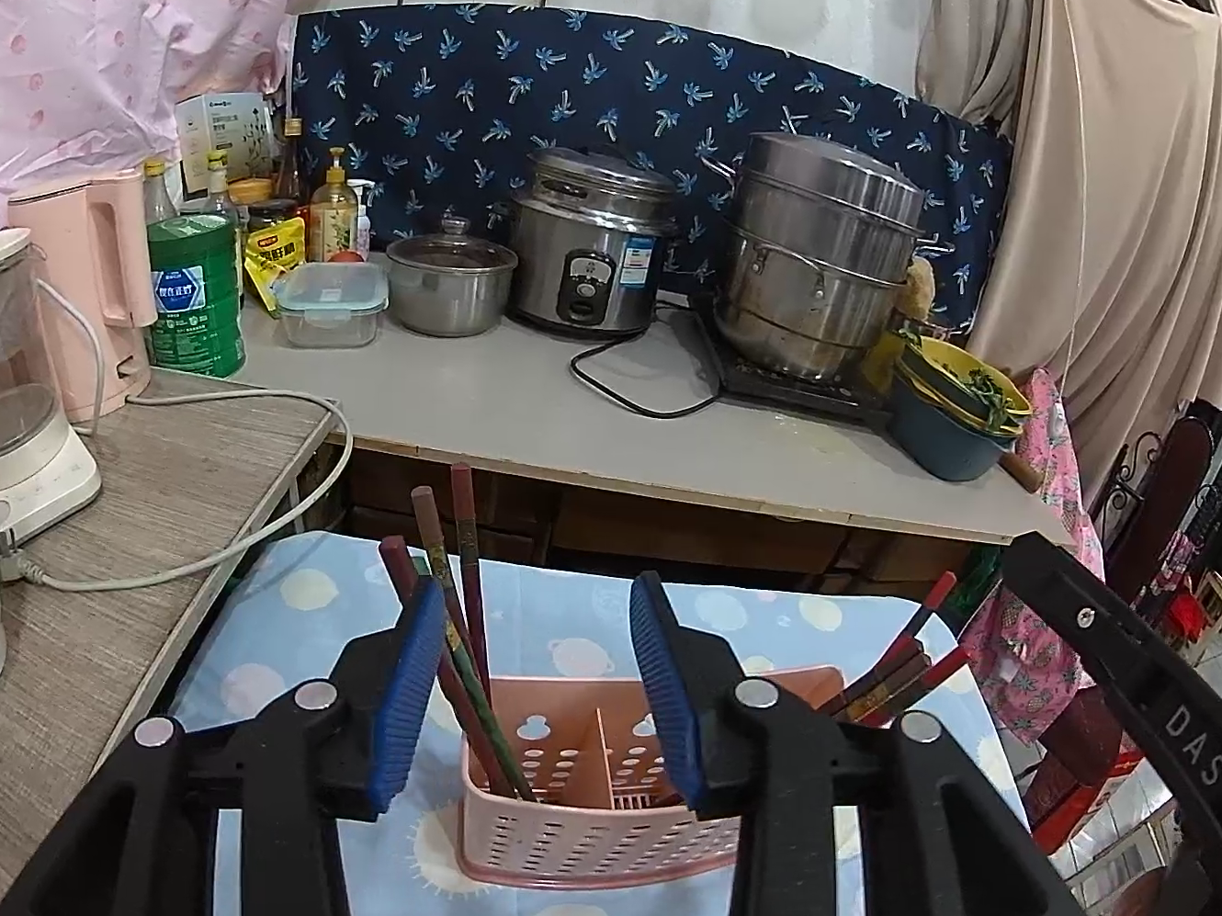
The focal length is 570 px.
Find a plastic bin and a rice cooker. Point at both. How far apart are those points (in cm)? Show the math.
Plastic bin: at (331, 305), depth ≈ 67.0 cm
Rice cooker: at (591, 222), depth ≈ 73.0 cm
Gap in the image plane ≈ 35.7 cm
Depth gap = 73.0 - 67.0 = 6.0 cm
Distance = √(gap in the image plane² + depth gap²) = √(35.7² + 6.0²) = 36.2 cm
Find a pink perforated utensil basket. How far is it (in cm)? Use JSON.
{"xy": [591, 828], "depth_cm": 19.4}
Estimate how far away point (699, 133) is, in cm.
87.7
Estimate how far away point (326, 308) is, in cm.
66.4
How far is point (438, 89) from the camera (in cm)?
88.6
